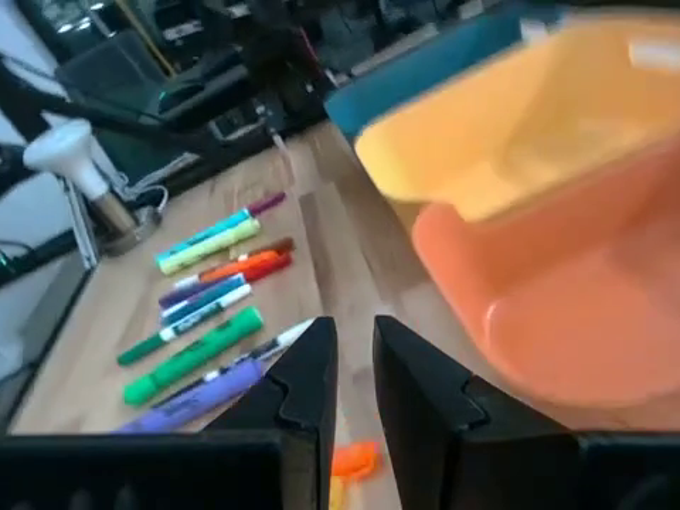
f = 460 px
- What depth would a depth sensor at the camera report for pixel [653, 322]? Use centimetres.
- roughly 23.1 cm
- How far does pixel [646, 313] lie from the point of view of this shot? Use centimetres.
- roughly 23.6 cm
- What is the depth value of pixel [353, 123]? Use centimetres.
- roughly 50.2 cm
